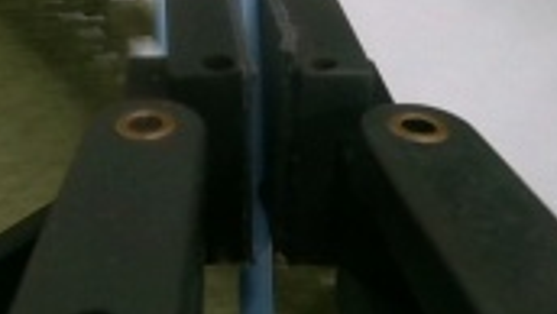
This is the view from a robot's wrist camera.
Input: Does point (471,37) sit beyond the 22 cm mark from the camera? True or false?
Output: true
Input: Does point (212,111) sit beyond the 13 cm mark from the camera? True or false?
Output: false
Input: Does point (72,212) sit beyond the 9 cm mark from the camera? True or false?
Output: false
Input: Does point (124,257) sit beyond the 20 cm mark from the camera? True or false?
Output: false
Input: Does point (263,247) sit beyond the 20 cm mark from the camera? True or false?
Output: false
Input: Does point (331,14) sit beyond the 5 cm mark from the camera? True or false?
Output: true
